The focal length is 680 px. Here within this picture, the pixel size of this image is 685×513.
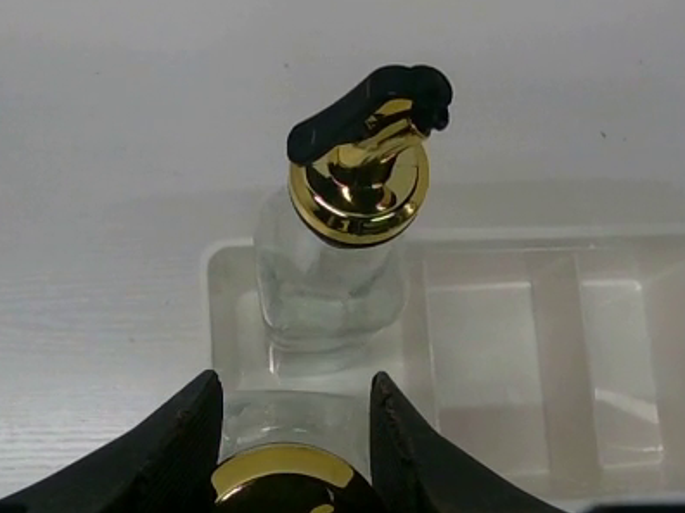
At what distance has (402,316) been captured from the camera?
0.425 metres

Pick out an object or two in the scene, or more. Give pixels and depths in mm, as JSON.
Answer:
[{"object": "gold pourer", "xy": [360, 182], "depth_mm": 165}]

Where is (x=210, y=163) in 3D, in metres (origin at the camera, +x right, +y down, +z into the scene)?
(-0.085, -0.060, 0.441)

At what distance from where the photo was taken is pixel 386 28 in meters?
0.480

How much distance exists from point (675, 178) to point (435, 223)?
174 millimetres

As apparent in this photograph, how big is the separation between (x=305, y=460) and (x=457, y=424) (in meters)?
0.315

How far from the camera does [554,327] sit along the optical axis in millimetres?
432

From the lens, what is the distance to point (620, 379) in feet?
1.423

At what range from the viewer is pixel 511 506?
0.075 meters

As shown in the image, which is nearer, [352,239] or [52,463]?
[352,239]

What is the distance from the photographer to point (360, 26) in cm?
47.8

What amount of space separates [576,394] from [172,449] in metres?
0.372

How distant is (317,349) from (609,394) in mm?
188

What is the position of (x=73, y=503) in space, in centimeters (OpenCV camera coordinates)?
(-3.1, 2.9, 7.5)

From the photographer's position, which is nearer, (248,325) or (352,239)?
(352,239)

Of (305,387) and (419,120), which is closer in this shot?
(419,120)

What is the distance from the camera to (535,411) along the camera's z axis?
0.423 metres

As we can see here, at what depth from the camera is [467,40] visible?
1.591ft
